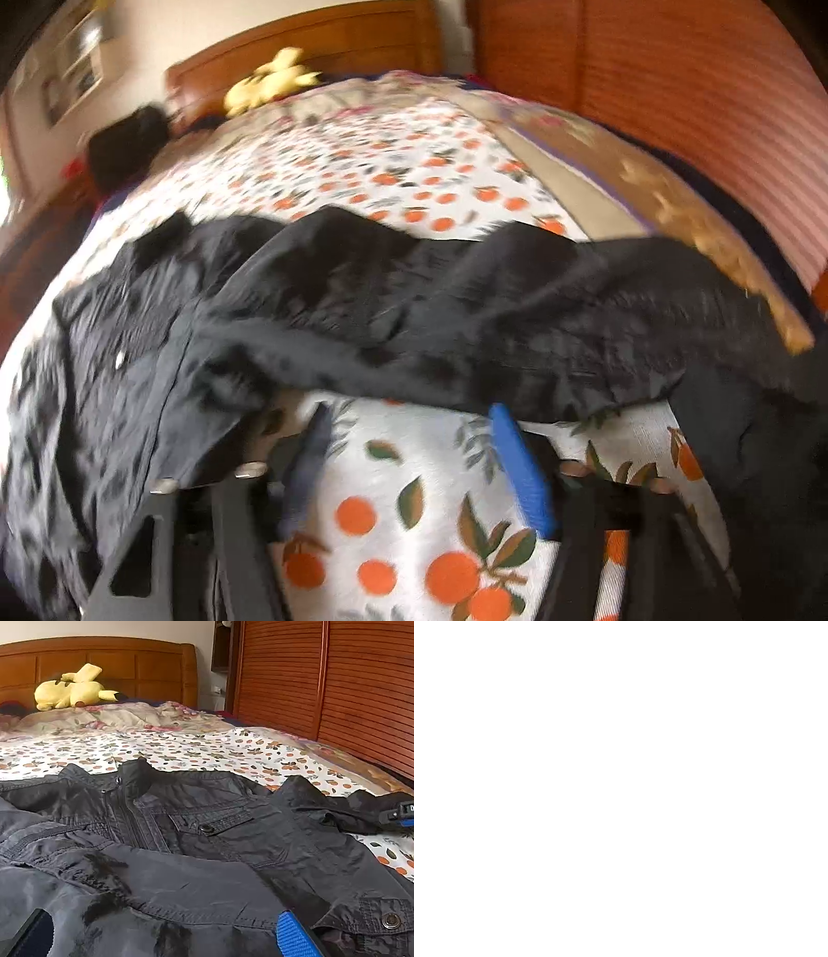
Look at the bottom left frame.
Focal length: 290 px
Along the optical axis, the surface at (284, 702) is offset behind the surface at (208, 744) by 0.38 metres.
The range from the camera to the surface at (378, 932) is 0.18 metres.
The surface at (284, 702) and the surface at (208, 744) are 0.60 metres apart.
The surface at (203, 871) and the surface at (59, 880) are 0.12 metres apart.
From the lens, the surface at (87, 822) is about 0.34 metres away.
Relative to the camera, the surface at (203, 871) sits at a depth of 0.24 metres.
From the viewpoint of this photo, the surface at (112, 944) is 0.15 metres away.
